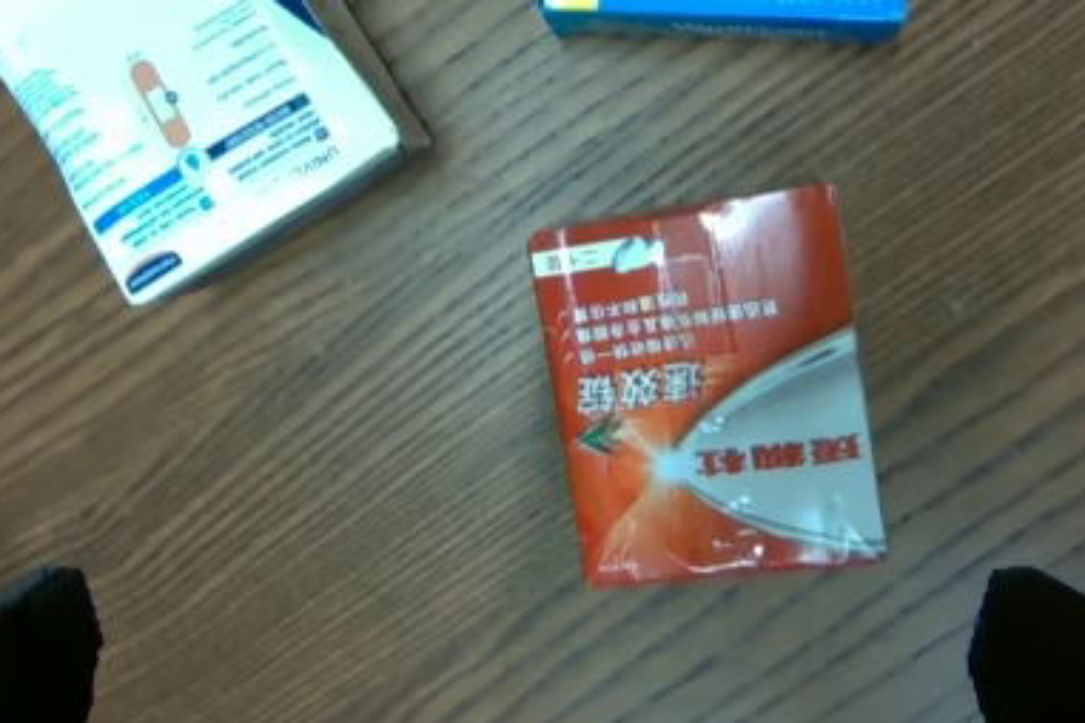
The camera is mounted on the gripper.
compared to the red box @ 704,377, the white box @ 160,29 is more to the left in this shot.
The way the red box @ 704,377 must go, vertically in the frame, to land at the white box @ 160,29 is up.
